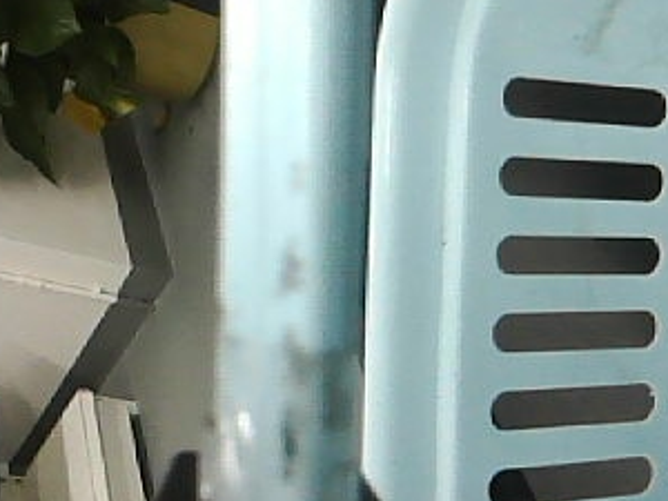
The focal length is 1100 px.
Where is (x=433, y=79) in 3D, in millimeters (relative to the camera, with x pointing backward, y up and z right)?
(-229, 35, 20)

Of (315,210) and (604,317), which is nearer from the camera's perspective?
(315,210)

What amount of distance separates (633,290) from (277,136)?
19.7cm

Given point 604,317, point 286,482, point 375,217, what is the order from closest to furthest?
point 286,482 < point 375,217 < point 604,317

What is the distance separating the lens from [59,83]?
8.137 ft

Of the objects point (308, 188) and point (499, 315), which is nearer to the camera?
point (308, 188)

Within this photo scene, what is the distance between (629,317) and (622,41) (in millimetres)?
64

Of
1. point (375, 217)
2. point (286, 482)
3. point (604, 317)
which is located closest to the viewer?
point (286, 482)

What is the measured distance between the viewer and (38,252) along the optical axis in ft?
8.051

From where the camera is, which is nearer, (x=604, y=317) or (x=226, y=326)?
(x=226, y=326)

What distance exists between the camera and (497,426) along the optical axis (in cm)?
24.6

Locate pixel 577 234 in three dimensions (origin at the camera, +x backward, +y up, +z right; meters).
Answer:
(-0.253, 0.003, 0.055)

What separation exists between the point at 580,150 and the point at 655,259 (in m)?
0.036

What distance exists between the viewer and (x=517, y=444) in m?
0.245

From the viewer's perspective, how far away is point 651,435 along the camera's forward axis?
271 mm

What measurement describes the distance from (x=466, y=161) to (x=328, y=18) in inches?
5.95

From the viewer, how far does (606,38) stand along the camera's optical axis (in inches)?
9.65

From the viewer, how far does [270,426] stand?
0.267 ft

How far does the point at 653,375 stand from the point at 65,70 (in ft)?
7.638

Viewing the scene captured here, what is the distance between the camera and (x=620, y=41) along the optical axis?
0.812 ft

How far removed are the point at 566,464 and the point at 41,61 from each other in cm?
230.5

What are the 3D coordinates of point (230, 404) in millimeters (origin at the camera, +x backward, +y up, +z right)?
(-83, -12, -8)

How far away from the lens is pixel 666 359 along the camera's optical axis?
0.272 metres
